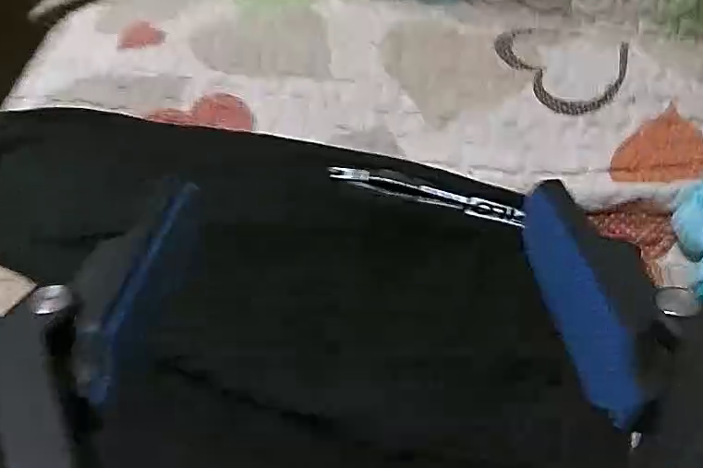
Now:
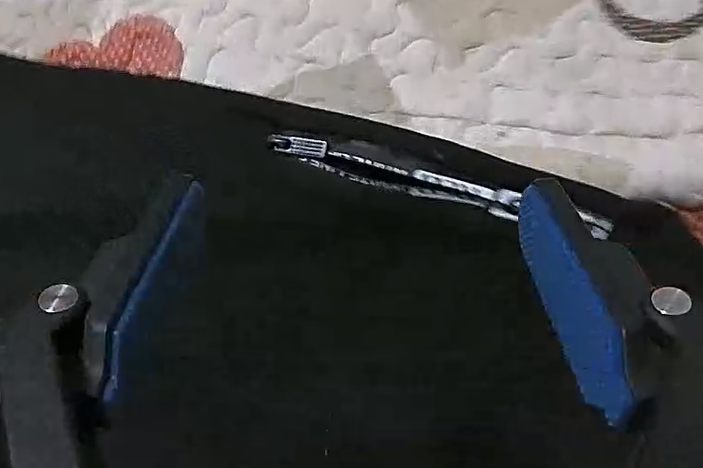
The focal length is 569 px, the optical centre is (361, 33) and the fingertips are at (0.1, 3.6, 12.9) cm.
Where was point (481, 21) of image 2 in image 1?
[456, 102]
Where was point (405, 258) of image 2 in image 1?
[431, 258]
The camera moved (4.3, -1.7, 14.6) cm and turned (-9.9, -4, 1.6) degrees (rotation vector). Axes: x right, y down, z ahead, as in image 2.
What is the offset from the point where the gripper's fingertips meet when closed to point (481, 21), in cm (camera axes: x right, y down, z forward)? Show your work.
Match in image 1: (456, 102)
Lens distortion: too large to triangulate
Depth by eye ≈ 28.3 cm
Right of the camera = (x − centre x) × depth / focal length = (481 − 361) × 28.3 / 569 = 6.0 cm
Down from the camera = (y − centre y) × depth / focal length = (21 − 33) × 28.3 / 569 = -0.6 cm
From the fingertips = (right, down, depth) − fingertips = (6.0, -0.6, 28.3) − (0.1, 3.6, 12.9) = (5.9, -4.2, 15.4) cm
Would the fingertips close on that exact spot? no
